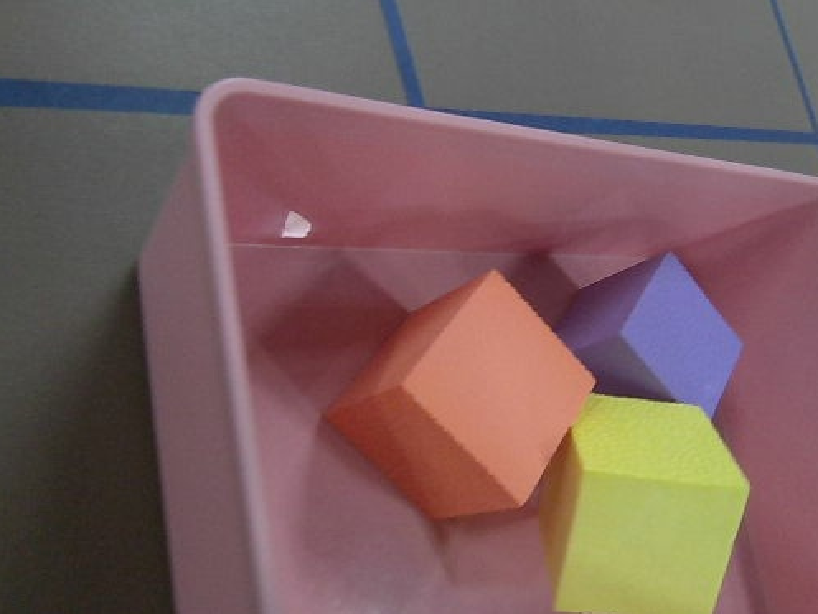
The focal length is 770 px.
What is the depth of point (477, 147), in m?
0.253
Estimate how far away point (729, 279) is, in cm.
43.1
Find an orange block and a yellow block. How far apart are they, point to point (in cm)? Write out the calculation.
Orange block: pixel (464, 406), depth ≈ 25.7 cm
Yellow block: pixel (647, 489), depth ≈ 26.9 cm
Offset across the image ≈ 7.1 cm
Depth offset = 26.9 - 25.7 = 1.2 cm
Straight-line distance = sqrt(offset across the image^2 + depth offset^2) = sqrt(7.1^2 + 1.2^2) = 7.2 cm
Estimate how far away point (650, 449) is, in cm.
28.4
